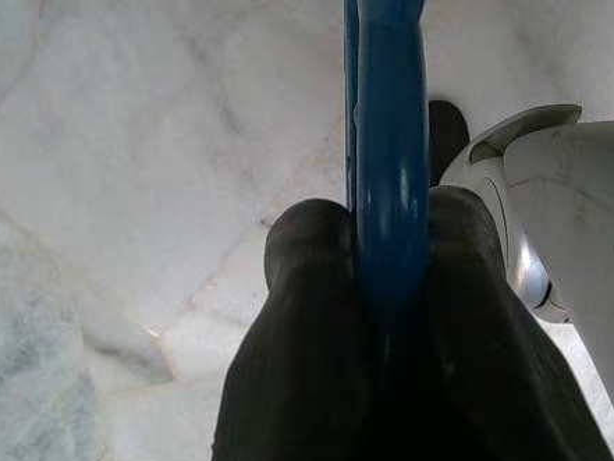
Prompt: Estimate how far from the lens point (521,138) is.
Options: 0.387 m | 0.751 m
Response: 0.387 m

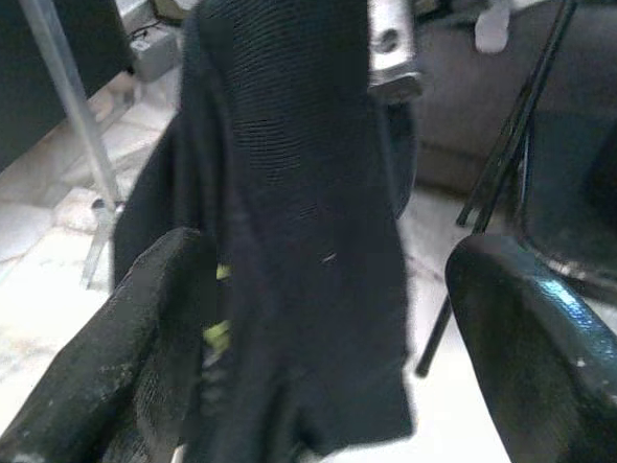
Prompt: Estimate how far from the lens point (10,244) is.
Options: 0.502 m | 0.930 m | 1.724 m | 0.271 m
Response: 0.930 m

